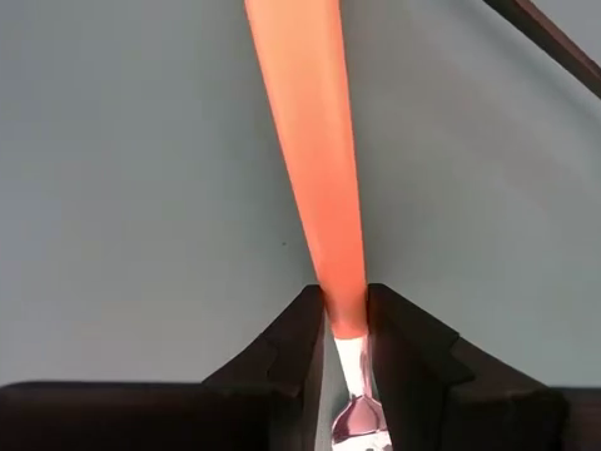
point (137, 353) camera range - 4.8in
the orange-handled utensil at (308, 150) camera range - 3.0in
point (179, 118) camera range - 4.0in
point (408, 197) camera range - 4.3in
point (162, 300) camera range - 4.6in
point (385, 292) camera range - 3.8in
